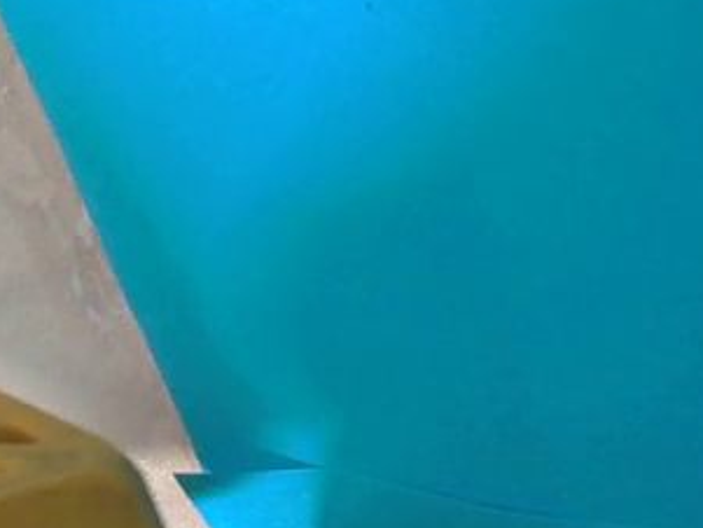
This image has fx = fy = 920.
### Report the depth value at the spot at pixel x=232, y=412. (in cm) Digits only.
9.2

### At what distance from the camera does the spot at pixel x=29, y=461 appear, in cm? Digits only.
8.2

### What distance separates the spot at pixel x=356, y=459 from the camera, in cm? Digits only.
7.9

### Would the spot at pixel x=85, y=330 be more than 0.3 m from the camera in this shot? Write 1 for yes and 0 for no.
0

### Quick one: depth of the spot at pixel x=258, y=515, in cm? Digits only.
9.7

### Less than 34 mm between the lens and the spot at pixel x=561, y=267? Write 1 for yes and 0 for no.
0

